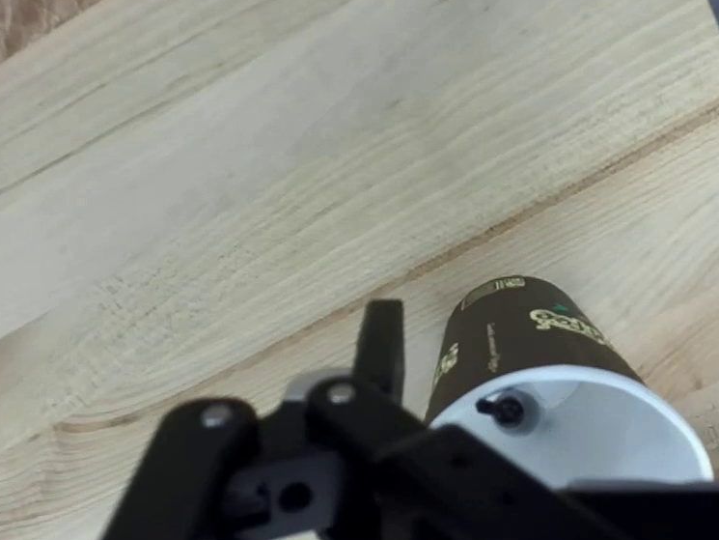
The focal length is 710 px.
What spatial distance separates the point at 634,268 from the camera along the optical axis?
27.9 cm

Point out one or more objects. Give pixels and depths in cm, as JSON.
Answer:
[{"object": "dark marker", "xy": [506, 408], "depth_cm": 27.6}, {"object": "cup", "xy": [530, 329], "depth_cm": 21.7}]

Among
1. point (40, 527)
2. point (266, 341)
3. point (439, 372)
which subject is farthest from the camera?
point (40, 527)

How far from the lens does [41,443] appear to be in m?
0.331

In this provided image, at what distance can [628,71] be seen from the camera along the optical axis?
0.253 m

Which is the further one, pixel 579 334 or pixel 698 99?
pixel 698 99

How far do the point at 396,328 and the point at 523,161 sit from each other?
5.87 inches

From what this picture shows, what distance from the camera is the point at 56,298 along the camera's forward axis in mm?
307

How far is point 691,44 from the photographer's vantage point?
24.8 cm

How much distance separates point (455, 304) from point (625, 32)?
125mm

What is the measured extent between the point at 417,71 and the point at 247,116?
0.066 m

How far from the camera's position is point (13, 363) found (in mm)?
319

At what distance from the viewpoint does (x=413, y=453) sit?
9.3 cm

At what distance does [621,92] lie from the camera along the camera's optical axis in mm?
256

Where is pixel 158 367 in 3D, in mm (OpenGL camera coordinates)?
(-83, -41, -314)

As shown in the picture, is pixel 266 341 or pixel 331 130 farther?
pixel 266 341

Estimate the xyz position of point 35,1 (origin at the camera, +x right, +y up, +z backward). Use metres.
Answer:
(-0.113, 0.095, -0.267)

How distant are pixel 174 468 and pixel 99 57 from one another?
0.695ft
